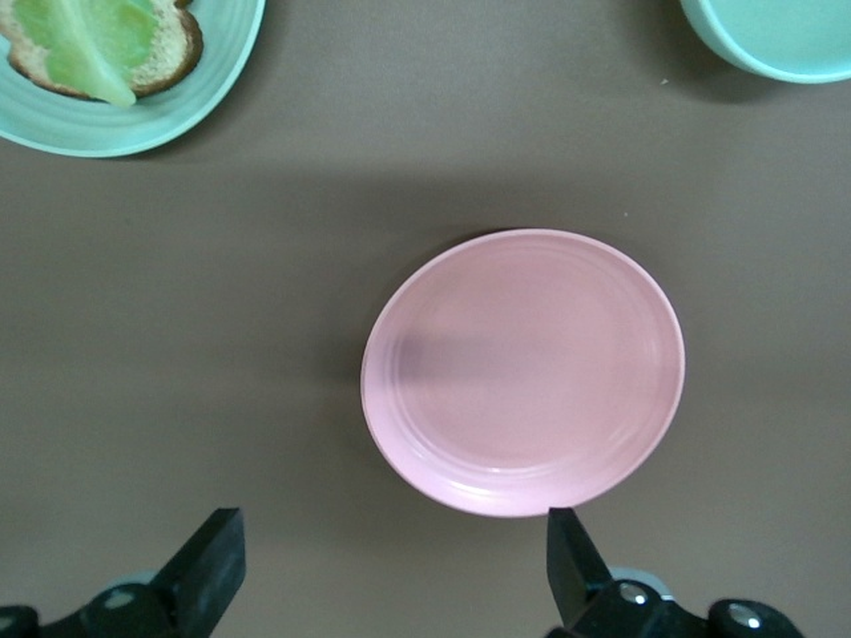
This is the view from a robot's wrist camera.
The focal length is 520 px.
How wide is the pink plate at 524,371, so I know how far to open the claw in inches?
Approximately 7.8 in.
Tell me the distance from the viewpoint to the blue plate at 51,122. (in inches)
Approximately 10.5 in.
